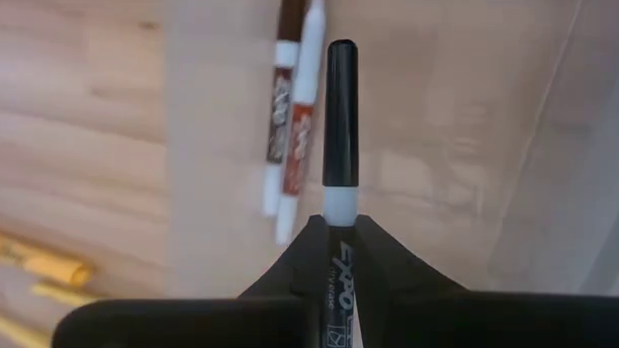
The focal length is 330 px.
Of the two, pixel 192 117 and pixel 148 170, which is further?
pixel 148 170

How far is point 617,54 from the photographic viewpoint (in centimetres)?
12.7

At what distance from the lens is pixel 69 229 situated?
0.244m

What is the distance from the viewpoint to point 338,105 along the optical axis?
0.102 metres

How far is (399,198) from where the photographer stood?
17.0cm

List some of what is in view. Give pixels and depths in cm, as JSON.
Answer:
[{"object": "black cap", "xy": [338, 111], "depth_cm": 10.2}]

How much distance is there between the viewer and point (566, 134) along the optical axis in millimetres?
140

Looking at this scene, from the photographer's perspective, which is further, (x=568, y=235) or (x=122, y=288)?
(x=122, y=288)

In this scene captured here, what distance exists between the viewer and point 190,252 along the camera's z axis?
21.9 centimetres

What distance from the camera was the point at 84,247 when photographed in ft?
0.806

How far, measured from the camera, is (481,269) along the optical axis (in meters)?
0.169

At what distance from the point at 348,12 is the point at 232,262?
0.161 m

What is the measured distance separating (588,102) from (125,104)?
234 mm

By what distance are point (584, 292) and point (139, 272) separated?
0.889 feet

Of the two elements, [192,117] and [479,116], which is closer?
[479,116]

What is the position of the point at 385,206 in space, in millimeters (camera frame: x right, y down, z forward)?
(40, 17, 173)

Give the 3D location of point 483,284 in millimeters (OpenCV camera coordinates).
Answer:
(91, 58, 171)

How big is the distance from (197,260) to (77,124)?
11.9cm
